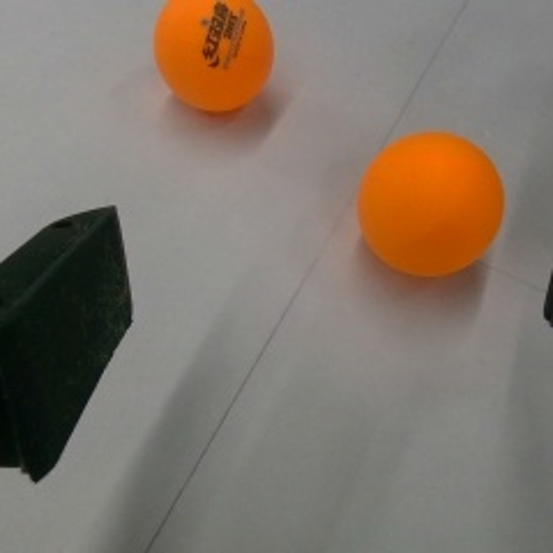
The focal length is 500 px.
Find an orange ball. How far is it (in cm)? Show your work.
Pixel: (429, 201)
Edge pixels: (358, 203), (503, 203)
Span in the image = 503 - 358 = 145 px
Physical span ≈ 3.8 cm
Depth = focal length × physical span / span in the image = 500 × 3.8 / 145 = 13.1 cm
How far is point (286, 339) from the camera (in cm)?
13.8
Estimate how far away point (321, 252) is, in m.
0.155
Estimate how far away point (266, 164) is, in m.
0.172
